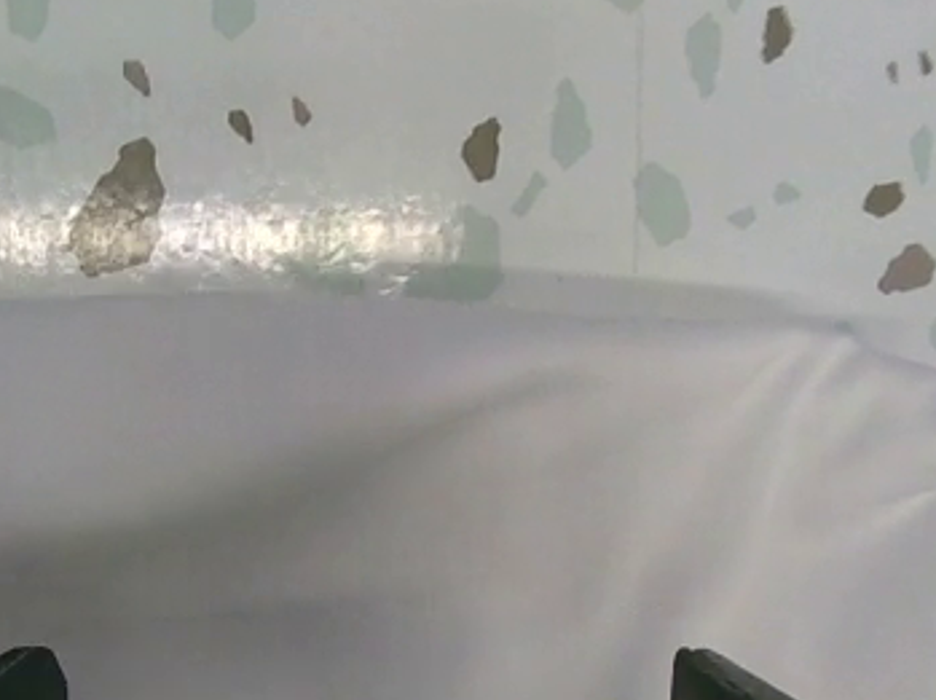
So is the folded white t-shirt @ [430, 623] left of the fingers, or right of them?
right
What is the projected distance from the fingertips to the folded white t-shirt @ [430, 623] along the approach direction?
4.7 centimetres
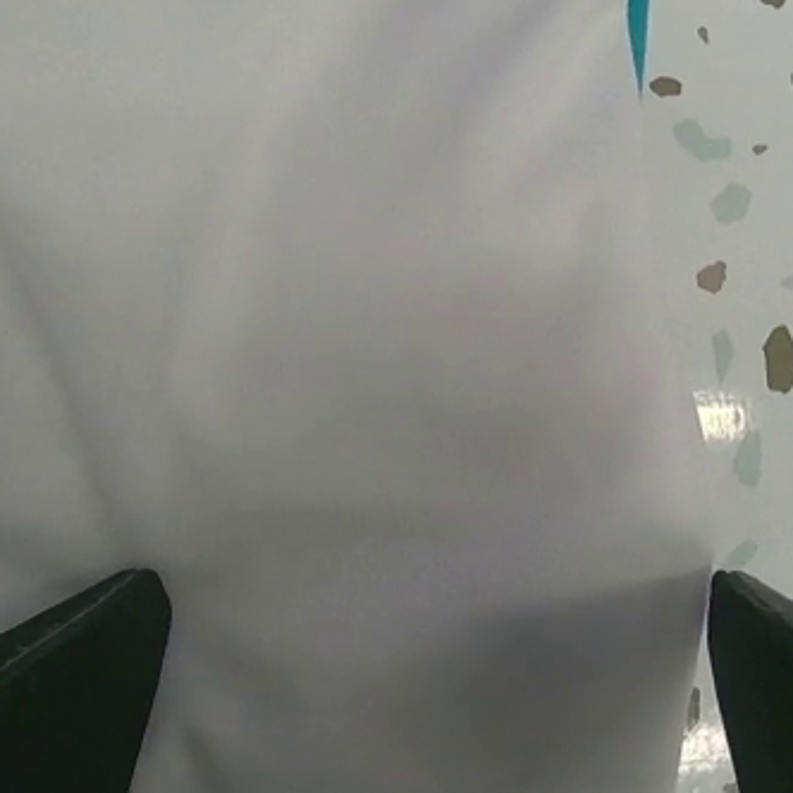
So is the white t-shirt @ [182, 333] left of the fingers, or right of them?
left
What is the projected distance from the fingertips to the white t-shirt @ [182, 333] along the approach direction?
2.7 centimetres
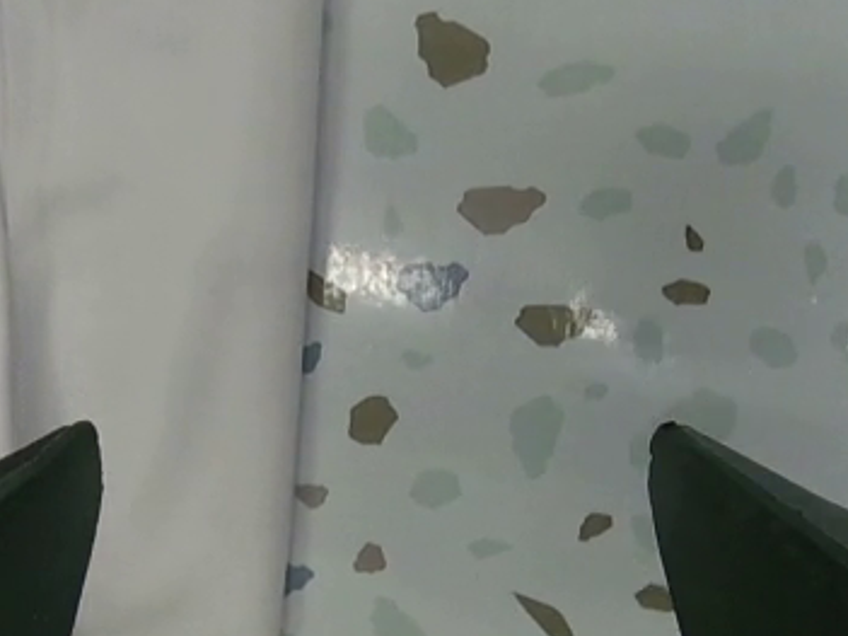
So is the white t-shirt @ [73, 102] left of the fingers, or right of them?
left
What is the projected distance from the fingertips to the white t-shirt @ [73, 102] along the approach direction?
13.4 centimetres
